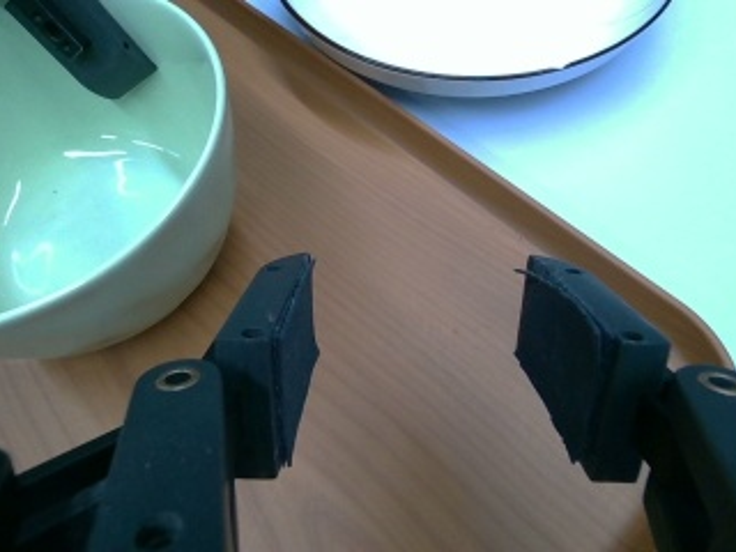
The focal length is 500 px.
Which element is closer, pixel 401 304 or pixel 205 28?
pixel 401 304

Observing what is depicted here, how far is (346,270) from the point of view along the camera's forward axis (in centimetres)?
18.1

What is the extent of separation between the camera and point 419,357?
16.6cm

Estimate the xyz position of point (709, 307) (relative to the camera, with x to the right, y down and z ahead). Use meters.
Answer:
(0.119, 0.011, 0.171)

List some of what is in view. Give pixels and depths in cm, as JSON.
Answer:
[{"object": "green bowl", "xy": [35, 208], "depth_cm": 19.6}]

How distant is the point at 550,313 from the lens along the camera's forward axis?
0.092 meters

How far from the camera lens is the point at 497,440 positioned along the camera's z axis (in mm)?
154

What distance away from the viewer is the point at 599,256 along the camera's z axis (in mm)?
169

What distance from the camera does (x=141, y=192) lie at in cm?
19.8

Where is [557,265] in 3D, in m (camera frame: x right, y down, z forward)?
(0.037, -0.002, 0.098)

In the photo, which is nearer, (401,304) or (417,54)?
(401,304)

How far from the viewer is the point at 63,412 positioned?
0.162 meters

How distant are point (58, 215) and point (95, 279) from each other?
0.095 meters

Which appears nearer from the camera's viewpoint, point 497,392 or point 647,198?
point 497,392

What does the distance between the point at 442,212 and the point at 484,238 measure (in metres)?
0.018

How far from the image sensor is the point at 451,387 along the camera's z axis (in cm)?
16.1

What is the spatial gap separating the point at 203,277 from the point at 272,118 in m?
0.083

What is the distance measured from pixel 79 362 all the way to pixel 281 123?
0.395 ft
